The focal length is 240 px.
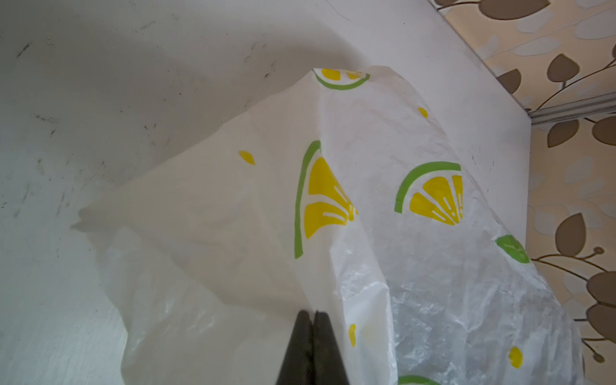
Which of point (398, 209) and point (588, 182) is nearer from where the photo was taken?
point (398, 209)

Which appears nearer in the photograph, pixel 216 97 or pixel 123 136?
pixel 123 136

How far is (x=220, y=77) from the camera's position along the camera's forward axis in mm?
240

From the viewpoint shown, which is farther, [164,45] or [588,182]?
[588,182]

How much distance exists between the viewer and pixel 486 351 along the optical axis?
155 millimetres

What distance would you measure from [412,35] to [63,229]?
50.6 centimetres

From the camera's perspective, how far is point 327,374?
6.6 centimetres

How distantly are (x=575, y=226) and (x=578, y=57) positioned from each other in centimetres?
39.6

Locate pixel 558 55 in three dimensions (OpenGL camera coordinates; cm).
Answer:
(55.7, 28.4, -51.4)

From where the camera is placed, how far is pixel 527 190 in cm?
66.3

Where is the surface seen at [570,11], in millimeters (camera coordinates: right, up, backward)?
(485, 312, -425)

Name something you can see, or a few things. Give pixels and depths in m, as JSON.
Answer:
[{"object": "bag", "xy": [381, 198], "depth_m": 0.170}]

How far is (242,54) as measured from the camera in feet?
0.83

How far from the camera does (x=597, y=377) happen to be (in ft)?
1.77

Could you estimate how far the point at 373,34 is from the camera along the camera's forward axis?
0.35 meters

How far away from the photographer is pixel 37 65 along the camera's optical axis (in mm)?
176

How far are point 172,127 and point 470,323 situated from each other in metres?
0.27
